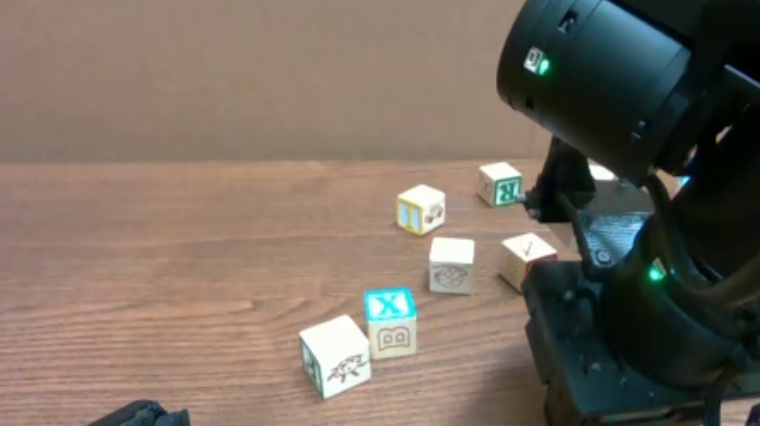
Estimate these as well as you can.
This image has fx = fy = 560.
How wide should I open the fingers to get around the pale cube @ (451, 250)?
3.0 cm
